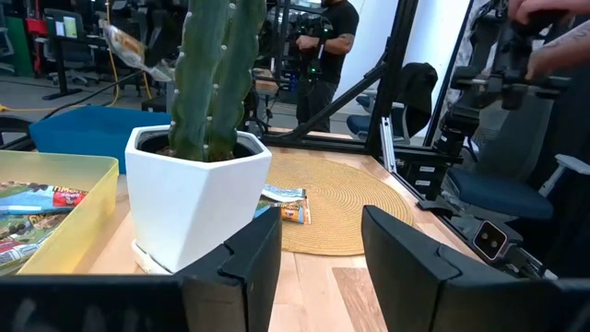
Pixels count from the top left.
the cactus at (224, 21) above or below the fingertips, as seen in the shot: above
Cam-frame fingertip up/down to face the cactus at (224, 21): up
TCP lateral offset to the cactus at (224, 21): left: 71 mm
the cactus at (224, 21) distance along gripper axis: 174 mm
